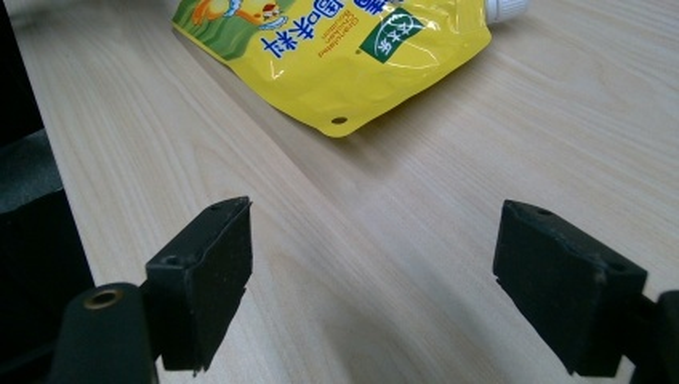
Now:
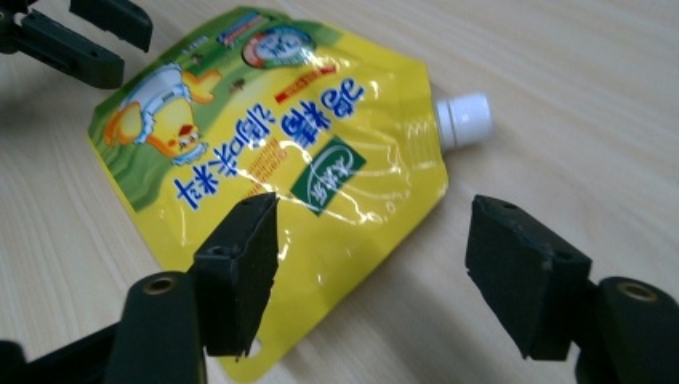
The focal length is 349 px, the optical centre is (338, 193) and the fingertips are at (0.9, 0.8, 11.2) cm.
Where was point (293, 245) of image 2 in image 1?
[360, 81]
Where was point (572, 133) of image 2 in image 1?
[591, 20]
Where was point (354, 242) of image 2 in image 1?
[413, 79]
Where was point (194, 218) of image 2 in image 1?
[279, 63]
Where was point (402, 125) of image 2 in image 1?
[455, 2]
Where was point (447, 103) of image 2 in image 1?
out of view
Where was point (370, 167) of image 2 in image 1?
[427, 28]
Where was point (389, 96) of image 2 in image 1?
out of view
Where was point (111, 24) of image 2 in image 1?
out of view
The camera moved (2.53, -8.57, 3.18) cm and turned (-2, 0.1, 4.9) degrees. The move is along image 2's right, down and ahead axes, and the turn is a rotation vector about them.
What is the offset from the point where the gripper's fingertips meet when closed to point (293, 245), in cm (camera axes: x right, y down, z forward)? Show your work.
Same point in image 1: (360, 81)
Lens distortion: small
Corrected for the turn = (360, 81) rotated by (2, -0.1, -4.9) degrees = (349, 66)
Shift in y = 66 - 245 = -179 px
Pixels from centre = 66 - 193 = -127 px
Depth = (focal length · move down - pixels from centre · move ahead) / shift = (349 · (-8.57) - (-127) · 3.18) / (-179) = (-2990.93 - (-403.86)) / (-179) = -2587.07 / (-179) = 14.5 cm
Right of the camera = (x - centre x) · depth / focal length = (293 - 338) · 14.5 / 349 = -1.9 cm
Down from the camera = (y - centre y) · depth / focal length = (245 - 193) · 14.5 / 349 = 2.2 cm
Offset = (right, down, depth) - fingertips = (-1.9, 2.2, 14.5) - (0.9, 0.8, 11.2) = (-2.8, 1.4, 3.3) cm
Would closing now pinch that exact spot? no
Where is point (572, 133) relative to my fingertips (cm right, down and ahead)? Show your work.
Same point in image 1: (591, 20)
Lens distortion: small
Corrected for the turn = (591, 20) rotated by (2, -0.1, -4.9) degrees = (578, -17)
Shift in y = -17 - 133 = -150 px
Pixels from centre = -17 - 193 = -210 px
Depth = (focal length · move down - pixels from centre · move ahead) / shift = (349 · (-8.57) - (-210) · 3.18) / (-150) = (-2990.93 - (-667.8)) / (-150) = -2323.13 / (-150) = 15.5 cm
Right of the camera = (x - centre x) · depth / focal length = (572 - 338) · 15.5 / 349 = 10.4 cm
Down from the camera = (y - centre y) · depth / focal length = (133 - 193) · 15.5 / 349 = -2.7 cm
Offset = (right, down, depth) - fingertips = (10.4, -2.7, 15.5) - (0.9, 0.8, 11.2) = (9.5, -3.5, 4.3) cm
Would closing now pinch that exact spot? no
